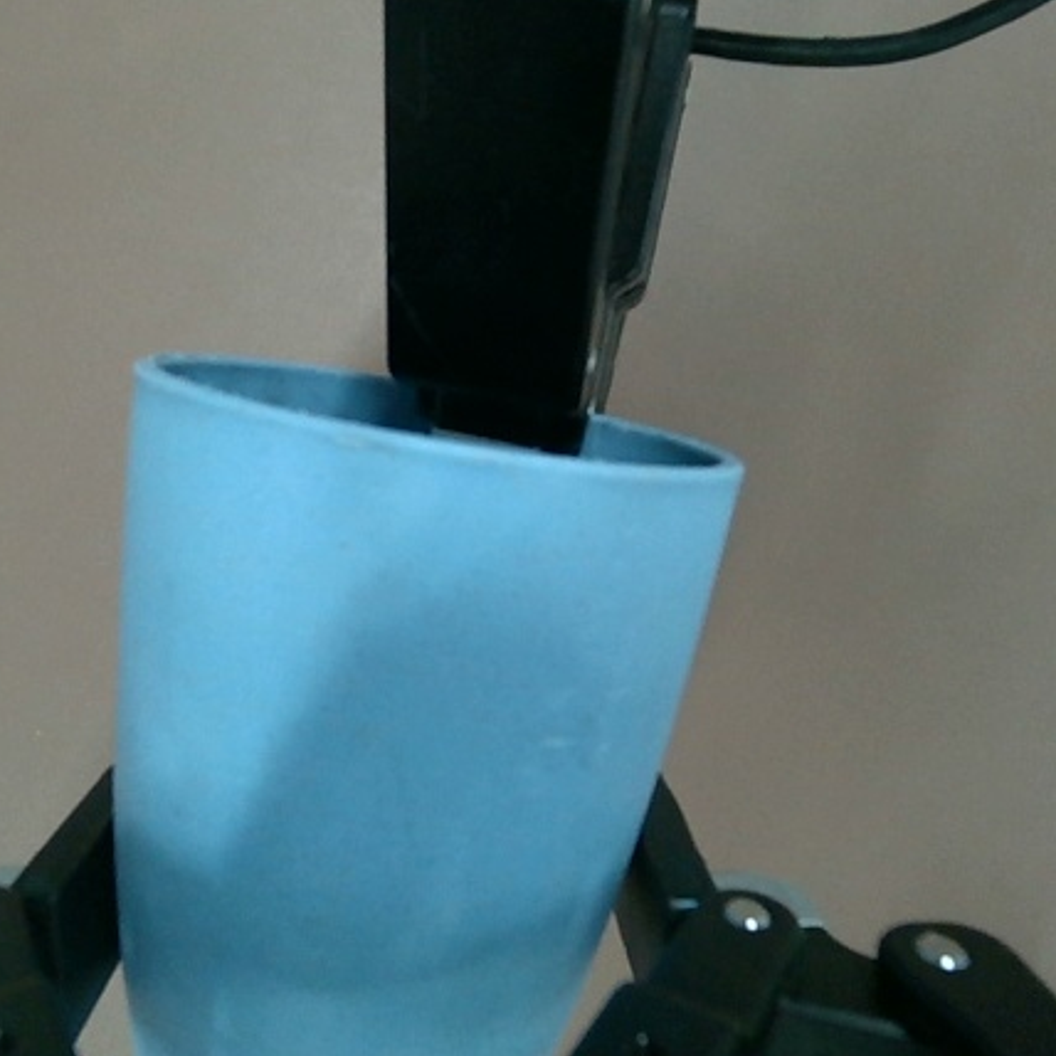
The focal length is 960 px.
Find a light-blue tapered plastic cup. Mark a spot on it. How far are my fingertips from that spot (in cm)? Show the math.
Where the fingertips would meet: at (381, 838), depth ≈ 16.4 cm
Light-blue tapered plastic cup: at (410, 645), depth ≈ 9.5 cm
Forward = object depth − fingertip depth = 9.5 − 16.4 = -6.9 cm
Right of the fingertips ≈ 0.7 cm
Down from the fingertips ≈ -4.6 cm
Total distance = √(forward² + right² + down²) = √((-6.9)² + 0.7² + (-4.6)²) = 8.3 cm
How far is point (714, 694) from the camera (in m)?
0.486
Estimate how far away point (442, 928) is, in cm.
10.6
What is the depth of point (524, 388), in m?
0.140
